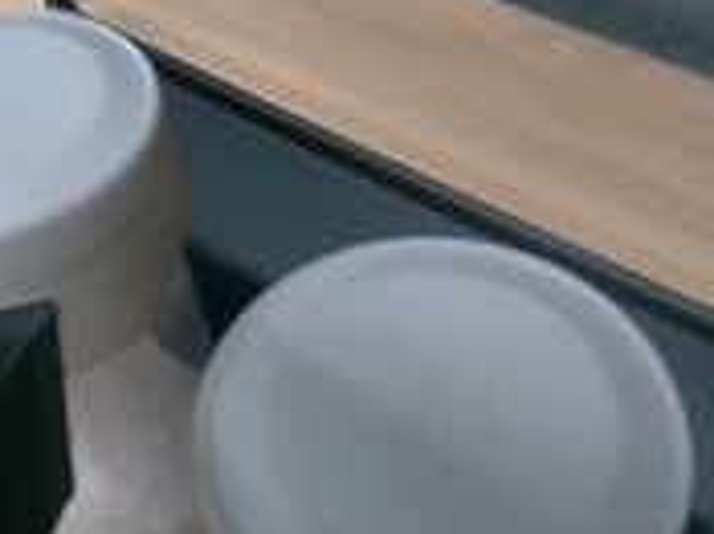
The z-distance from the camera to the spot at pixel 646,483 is 99 mm.
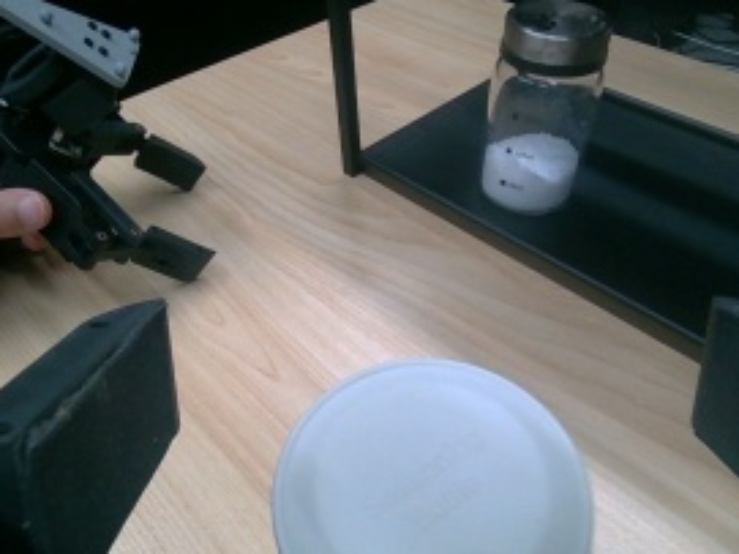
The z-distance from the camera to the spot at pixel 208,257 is 334 mm.
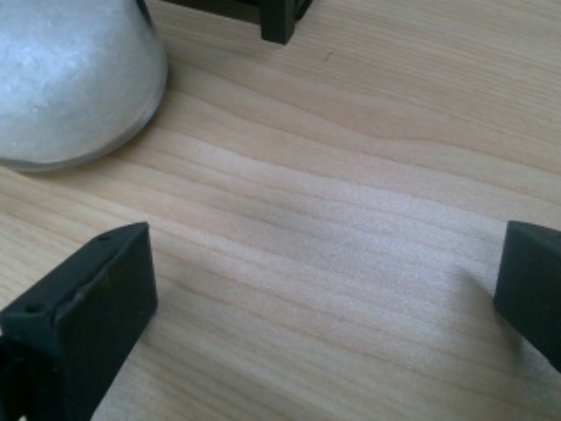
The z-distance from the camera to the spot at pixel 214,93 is 175 mm.
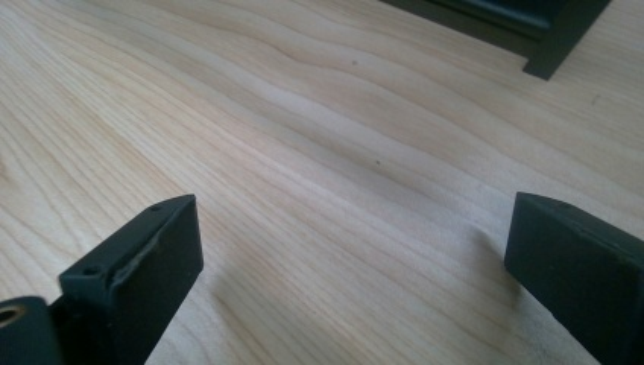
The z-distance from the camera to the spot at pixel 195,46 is 192 mm.
